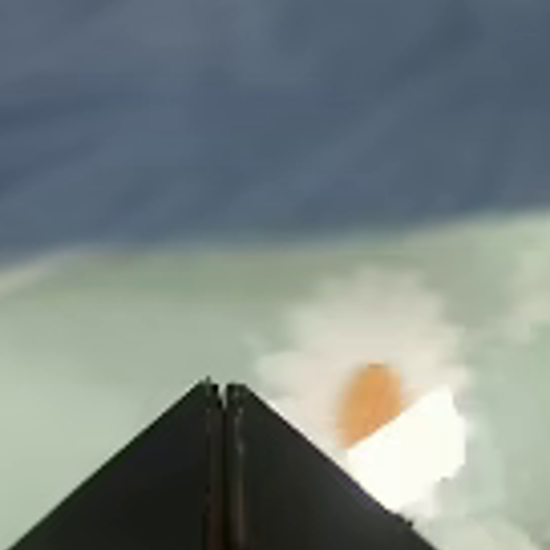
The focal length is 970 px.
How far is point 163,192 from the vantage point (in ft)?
1.11

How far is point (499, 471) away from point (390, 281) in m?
0.11

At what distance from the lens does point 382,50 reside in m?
0.40

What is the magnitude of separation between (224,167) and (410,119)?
0.329 ft

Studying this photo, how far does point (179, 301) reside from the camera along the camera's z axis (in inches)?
13.52

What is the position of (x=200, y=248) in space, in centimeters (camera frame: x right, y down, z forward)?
(-2.7, -0.9, 34.8)

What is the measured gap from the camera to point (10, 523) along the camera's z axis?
304 mm

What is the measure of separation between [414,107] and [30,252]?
0.19 meters

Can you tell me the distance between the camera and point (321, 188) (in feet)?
1.26

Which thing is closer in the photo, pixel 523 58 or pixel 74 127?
pixel 74 127

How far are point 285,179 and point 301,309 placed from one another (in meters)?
0.05

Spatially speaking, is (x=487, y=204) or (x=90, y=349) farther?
(x=487, y=204)

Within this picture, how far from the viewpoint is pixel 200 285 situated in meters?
0.35

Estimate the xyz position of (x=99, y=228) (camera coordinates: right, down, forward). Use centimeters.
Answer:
(-5.9, -1.6, 32.3)

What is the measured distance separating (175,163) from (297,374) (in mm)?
96

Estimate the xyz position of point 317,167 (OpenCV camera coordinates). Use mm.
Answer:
(17, -42, 382)

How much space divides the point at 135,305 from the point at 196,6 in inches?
4.31

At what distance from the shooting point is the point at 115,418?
0.33 m

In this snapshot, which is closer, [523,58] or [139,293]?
[139,293]

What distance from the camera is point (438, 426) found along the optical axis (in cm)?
42.6

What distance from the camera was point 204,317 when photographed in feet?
1.15
